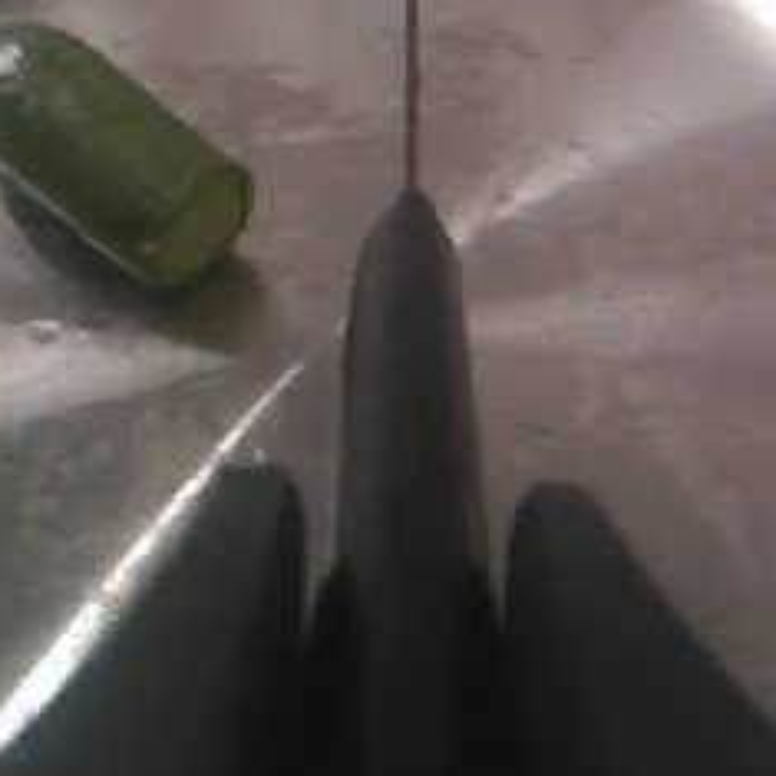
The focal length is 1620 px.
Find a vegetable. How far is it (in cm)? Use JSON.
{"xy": [107, 146], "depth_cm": 25.5}
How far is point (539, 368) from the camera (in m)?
0.249
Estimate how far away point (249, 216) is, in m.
0.265
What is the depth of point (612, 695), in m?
0.081
